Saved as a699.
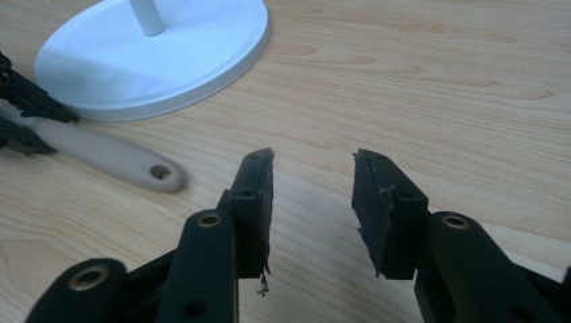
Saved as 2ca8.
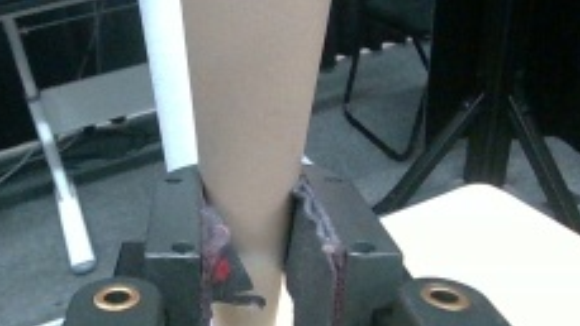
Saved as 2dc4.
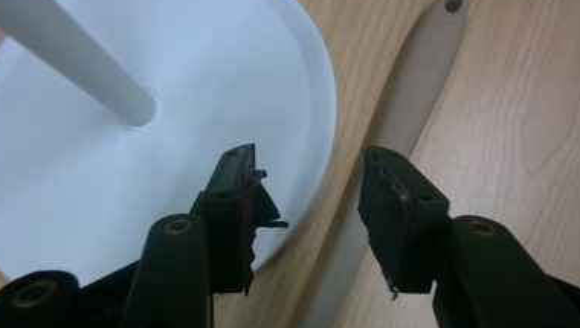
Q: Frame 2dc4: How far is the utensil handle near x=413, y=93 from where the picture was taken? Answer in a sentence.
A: I'd say 16.3 cm.
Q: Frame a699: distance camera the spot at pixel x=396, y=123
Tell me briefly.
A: Maybe 18.9 cm.
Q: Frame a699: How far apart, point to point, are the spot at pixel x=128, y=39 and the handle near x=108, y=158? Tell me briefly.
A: About 14.7 cm.
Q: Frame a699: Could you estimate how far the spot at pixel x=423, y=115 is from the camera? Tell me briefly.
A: Somewhere near 19.1 cm.
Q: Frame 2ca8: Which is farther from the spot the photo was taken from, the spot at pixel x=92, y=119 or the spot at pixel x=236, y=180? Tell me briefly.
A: The spot at pixel x=92, y=119.
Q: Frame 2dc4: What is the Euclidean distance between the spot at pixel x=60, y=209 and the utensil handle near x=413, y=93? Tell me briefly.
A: Roughly 18.9 cm.
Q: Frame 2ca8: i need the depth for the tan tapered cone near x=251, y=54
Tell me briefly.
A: 7.7 cm, roughly.
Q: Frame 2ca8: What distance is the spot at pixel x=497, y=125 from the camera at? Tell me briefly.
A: 165.2 cm or so.
